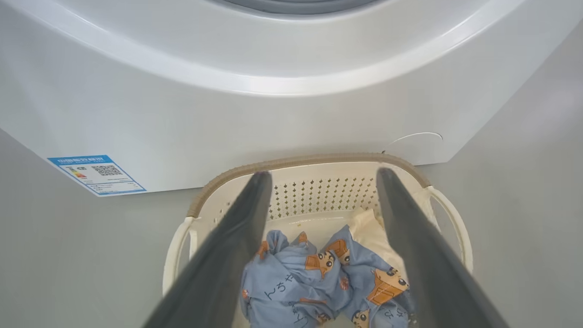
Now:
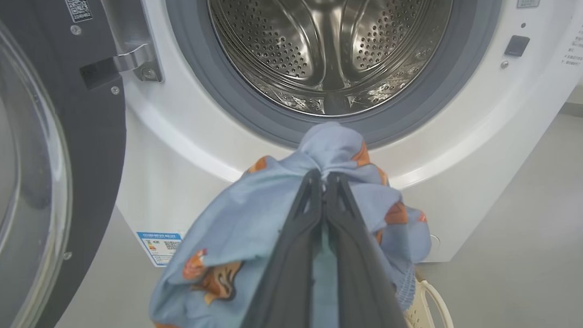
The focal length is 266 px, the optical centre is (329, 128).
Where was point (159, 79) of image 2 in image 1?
out of view
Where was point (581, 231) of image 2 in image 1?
[575, 123]
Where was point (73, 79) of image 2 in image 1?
out of view
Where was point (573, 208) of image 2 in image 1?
[569, 100]
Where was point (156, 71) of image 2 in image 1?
out of view
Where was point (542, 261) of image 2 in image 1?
[536, 154]
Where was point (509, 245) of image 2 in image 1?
[505, 139]
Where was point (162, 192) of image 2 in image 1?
[56, 100]
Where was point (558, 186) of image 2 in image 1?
[555, 78]
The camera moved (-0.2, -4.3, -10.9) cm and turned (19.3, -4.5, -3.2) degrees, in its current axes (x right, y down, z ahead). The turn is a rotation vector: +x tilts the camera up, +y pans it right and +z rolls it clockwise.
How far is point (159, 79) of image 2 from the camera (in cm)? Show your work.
In image 1: out of view, so can't triangulate
Estimated depth ≈ 27.6 cm
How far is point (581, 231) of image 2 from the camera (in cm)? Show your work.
In image 1: (575, 123)
Lens distortion: too large to triangulate
Estimated depth ≈ 67.1 cm
